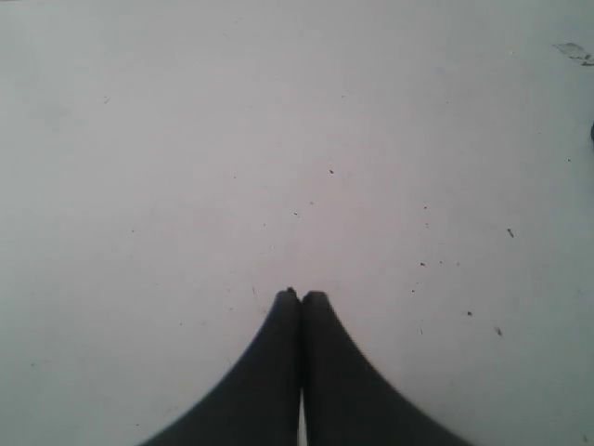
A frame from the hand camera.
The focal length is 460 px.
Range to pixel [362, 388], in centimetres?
Pixel [362, 388] appears at a camera distance of 7.4 cm.
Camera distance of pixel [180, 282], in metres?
The camera is separated from pixel [180, 282] by 0.295 m.
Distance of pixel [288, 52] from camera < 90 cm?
yes
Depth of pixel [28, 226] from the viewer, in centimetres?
Pixel [28, 226] appears at a camera distance of 34.0 cm.
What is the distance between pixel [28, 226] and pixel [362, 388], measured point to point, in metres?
The direct distance between pixel [28, 226] and pixel [362, 388] works out to 0.338 m.
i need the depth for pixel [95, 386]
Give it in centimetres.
The estimated depth of pixel [95, 386] from the camera is 25.0 cm.
